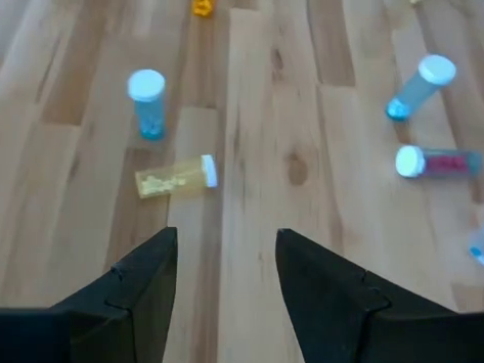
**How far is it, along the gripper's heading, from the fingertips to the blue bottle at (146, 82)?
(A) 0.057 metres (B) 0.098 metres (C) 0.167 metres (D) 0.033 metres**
C

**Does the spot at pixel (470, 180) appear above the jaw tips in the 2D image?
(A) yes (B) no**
A

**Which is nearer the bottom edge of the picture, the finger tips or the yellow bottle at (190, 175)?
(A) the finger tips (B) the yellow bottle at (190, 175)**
A

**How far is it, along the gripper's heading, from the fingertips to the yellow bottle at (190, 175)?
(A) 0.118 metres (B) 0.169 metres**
B

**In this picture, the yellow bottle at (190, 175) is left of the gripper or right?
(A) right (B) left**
B

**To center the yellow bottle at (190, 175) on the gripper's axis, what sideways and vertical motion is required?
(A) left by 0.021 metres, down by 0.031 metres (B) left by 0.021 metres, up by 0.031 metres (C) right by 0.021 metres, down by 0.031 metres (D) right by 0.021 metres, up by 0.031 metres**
A

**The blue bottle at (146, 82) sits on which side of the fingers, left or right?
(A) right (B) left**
B

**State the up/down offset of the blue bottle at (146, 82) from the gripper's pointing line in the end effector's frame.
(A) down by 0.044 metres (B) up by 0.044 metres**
B

